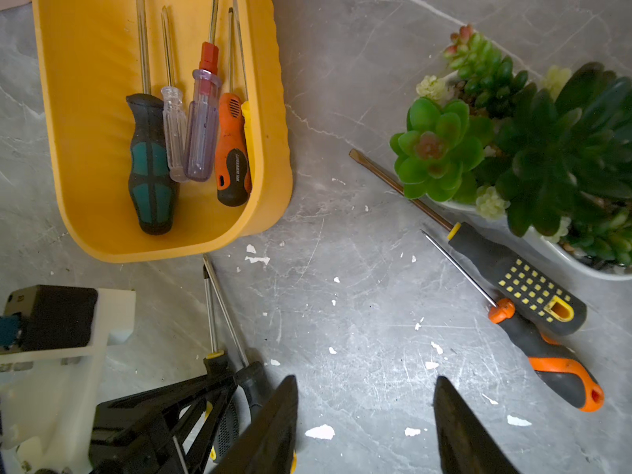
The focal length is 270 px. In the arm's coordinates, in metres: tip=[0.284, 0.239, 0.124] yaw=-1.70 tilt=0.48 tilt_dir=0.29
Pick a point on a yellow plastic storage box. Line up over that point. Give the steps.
Yellow plastic storage box: at (88, 123)
Going straight down, the gripper lands at: (388, 300)
Error right in the picture ≈ -0.239 m
Error up in the picture ≈ 0.132 m
Picture right, in the arm's axes = (cos(yaw), sin(yaw)) = (cos(-1.70), sin(-1.70)) = (-0.129, -0.992)
Picture up, in the arm's axes = (-sin(yaw), cos(yaw)) = (0.992, -0.129)
Move = error right * picture right + error up * picture up = -0.239 * (-0.129, -0.992) + 0.132 * (0.992, -0.129) = (0.162, 0.220) m
Goal = tip + move = (0.284, 0.239) + (0.162, 0.220) = (0.446, 0.459) m
Length of the move = sqrt(0.162^2 + 0.220^2) = 0.273 m
Already lined up (within 0.02 m)? 0.273 >= 0.02, so no
